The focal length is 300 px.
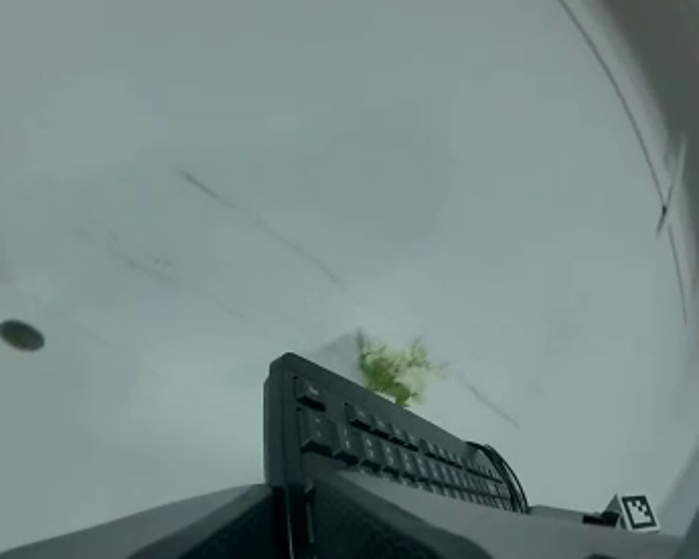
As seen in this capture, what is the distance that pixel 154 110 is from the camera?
0.41m

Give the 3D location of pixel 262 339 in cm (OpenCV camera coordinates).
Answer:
(-15.0, 10.3, 50.5)

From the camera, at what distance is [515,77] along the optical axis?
0.66 m

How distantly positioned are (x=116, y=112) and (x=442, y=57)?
62.2 cm

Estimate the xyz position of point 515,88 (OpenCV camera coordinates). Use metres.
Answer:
(0.402, -0.460, 0.658)

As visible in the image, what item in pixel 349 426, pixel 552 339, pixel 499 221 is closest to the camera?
pixel 349 426

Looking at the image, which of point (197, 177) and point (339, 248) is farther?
point (339, 248)

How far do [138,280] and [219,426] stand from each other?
300mm

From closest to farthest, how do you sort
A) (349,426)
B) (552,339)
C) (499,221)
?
(349,426), (499,221), (552,339)

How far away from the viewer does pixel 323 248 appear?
0.53 meters

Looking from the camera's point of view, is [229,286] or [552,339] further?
[552,339]

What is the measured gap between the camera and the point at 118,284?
41.0cm

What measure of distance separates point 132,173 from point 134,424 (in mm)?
439

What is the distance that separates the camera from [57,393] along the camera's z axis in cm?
36.2

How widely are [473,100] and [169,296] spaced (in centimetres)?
71.4

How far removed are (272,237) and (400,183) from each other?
257 mm

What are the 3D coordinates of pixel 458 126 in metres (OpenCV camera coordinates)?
(0.228, -0.316, 0.607)

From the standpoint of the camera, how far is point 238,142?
0.46 m

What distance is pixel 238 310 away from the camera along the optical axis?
0.49 metres

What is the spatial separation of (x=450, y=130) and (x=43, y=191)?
74.9 cm

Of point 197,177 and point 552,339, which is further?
point 552,339

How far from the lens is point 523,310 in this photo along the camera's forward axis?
72.9 centimetres

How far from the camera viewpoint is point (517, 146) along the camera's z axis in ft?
2.20
